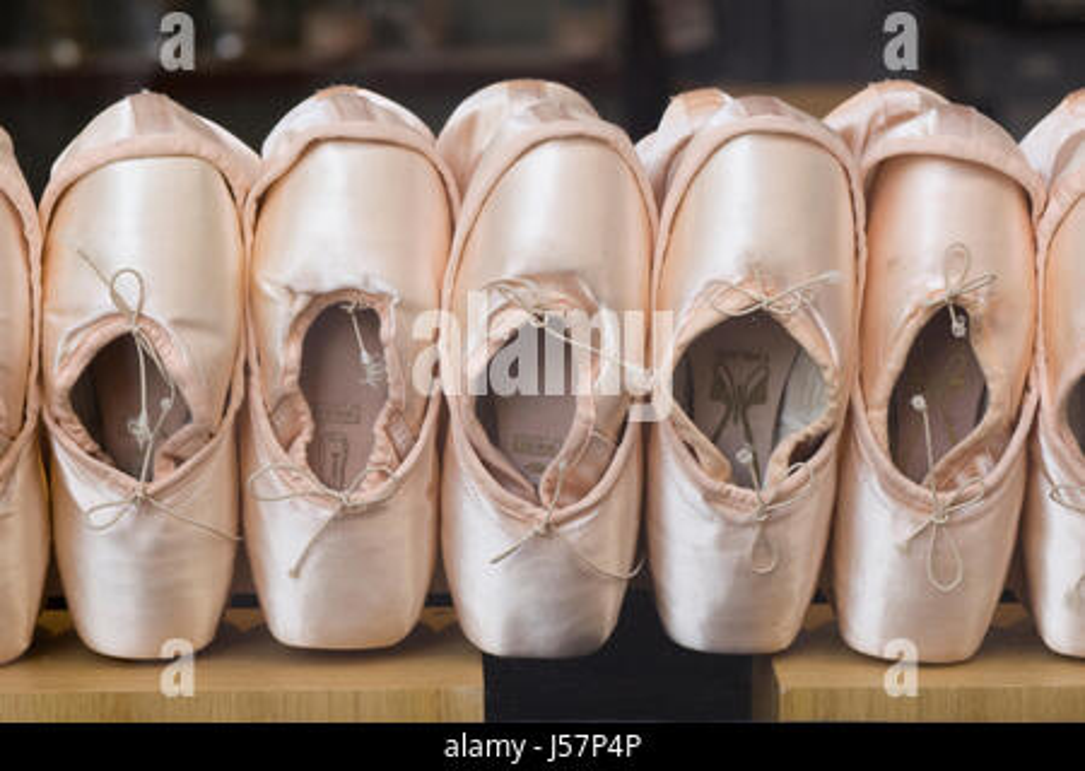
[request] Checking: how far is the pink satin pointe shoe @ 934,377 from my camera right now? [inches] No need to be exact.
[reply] 35 inches
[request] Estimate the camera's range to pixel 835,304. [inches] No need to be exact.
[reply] 33 inches
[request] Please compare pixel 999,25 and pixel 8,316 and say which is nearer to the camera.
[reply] pixel 8,316
